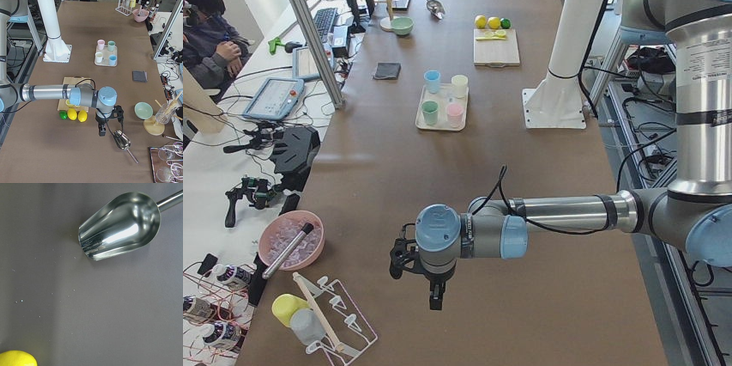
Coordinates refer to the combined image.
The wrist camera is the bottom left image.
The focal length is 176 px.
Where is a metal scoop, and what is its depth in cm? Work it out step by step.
Position in the image: (120, 225)
Edges: (129, 192), (158, 231)
Apparent size = √((158 − 129)² + (231 − 192)²) = 49 px
Real size ≈ 8.4 cm
Distance = focal length × real size ÷ apparent size = 176 × 8.4 ÷ 49 = 30.2 cm
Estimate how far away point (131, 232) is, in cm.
32.0
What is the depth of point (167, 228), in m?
0.347
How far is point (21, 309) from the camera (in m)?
0.344
